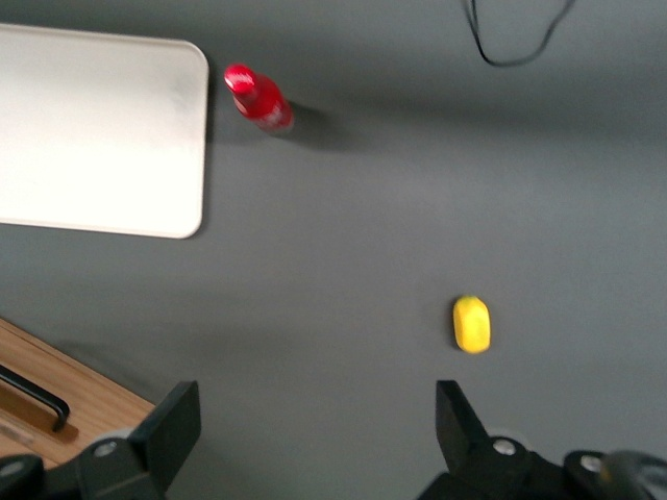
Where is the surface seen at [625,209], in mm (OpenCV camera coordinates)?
(416, -59, 576)

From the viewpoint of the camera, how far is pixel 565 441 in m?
0.622

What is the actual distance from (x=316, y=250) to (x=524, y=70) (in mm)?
383

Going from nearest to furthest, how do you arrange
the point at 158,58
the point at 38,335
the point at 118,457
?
the point at 118,457 < the point at 158,58 < the point at 38,335

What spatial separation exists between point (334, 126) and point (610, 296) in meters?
0.477

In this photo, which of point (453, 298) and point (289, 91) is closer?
point (289, 91)

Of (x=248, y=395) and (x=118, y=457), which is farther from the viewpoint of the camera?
(x=248, y=395)

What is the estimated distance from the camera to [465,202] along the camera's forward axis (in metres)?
0.573

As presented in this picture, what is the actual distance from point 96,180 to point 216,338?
0.930 feet

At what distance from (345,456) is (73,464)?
595 millimetres

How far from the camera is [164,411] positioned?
116mm

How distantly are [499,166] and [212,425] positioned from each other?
57.7cm

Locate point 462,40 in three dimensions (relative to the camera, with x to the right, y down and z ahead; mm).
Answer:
(169, -288, 544)

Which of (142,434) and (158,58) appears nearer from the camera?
(142,434)

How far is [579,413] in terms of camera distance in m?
0.616

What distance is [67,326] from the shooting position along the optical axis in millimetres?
594

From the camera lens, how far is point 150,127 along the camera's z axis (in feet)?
1.832

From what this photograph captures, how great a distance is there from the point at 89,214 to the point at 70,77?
0.619 feet

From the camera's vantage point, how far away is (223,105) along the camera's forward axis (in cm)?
55.5

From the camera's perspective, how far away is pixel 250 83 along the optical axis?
38.0 centimetres

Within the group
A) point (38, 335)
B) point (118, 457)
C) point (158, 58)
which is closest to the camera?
point (118, 457)

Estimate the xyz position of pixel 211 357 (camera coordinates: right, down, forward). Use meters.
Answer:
(-0.191, 0.161, 0.601)

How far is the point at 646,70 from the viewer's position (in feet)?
1.809
